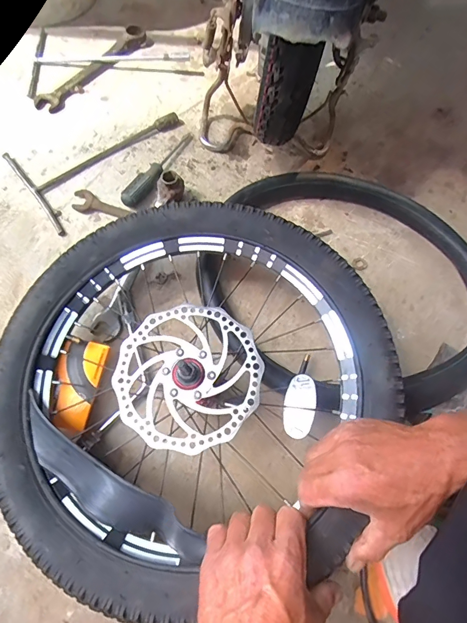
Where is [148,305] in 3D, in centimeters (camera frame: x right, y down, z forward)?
(-12.6, -0.9, 59.1)

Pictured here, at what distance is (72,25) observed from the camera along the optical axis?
0.827 metres

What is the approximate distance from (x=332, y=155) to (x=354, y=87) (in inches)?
9.19

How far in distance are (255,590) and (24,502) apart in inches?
9.56

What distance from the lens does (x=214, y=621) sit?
0.290 m

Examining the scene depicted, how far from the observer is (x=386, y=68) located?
0.893 meters

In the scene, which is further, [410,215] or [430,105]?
[430,105]

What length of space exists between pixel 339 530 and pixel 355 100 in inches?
31.60

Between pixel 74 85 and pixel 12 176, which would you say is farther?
pixel 74 85

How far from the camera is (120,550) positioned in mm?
382

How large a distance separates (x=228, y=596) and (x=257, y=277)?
384mm

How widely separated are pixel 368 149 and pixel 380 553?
2.223ft

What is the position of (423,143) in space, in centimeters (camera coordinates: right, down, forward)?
(35.8, -31.7, 74.6)

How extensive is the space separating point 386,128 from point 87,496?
815 millimetres

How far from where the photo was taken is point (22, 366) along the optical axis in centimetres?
44.0

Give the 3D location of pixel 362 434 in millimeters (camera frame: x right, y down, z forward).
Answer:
(116, 110, 357)

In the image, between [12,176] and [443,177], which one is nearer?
[12,176]

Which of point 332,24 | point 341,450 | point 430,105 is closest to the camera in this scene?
point 341,450

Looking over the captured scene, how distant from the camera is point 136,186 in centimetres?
62.5

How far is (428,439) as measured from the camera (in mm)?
337

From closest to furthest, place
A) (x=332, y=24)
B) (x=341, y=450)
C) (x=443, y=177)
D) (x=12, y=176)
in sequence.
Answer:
(x=341, y=450)
(x=332, y=24)
(x=12, y=176)
(x=443, y=177)

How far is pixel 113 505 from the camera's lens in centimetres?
37.7

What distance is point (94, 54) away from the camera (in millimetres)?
790
